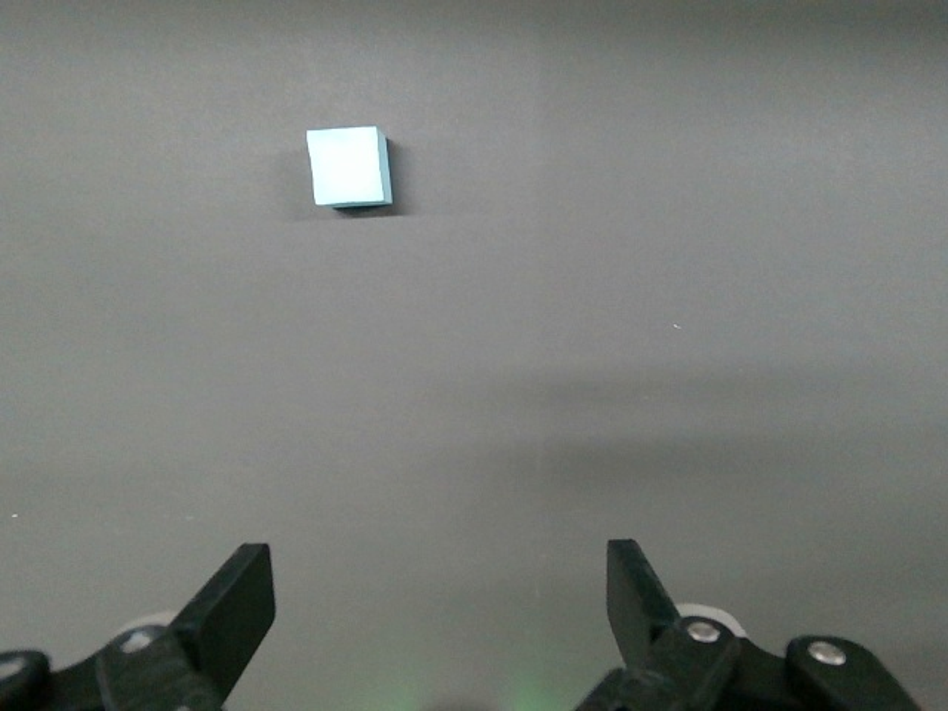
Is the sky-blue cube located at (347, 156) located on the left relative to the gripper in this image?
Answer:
yes
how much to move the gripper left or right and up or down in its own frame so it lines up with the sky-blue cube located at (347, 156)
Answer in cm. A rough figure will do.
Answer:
Move the gripper 10 cm left and 21 cm up.
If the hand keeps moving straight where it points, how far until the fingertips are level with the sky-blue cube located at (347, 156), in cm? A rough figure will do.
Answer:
Estimated 34 cm.
